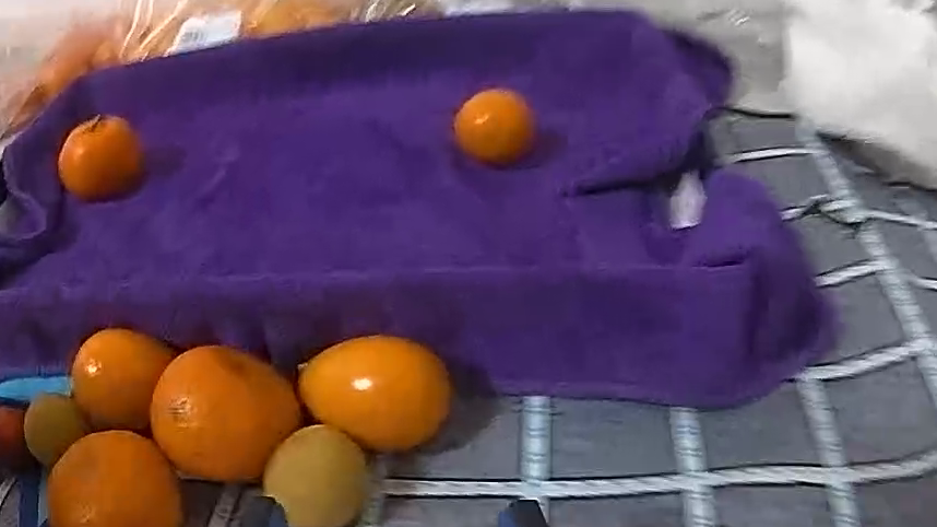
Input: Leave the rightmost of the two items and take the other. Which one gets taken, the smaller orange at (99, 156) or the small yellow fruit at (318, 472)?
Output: The smaller orange.
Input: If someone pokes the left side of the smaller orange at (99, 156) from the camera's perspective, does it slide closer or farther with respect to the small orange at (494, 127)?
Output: Closer.
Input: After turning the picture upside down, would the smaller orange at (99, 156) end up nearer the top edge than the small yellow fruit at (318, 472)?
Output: No.
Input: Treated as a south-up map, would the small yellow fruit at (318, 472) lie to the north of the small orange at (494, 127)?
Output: Yes.
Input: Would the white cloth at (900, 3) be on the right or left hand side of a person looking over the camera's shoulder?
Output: Right.
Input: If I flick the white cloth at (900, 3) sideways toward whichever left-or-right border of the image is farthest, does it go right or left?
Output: Left.
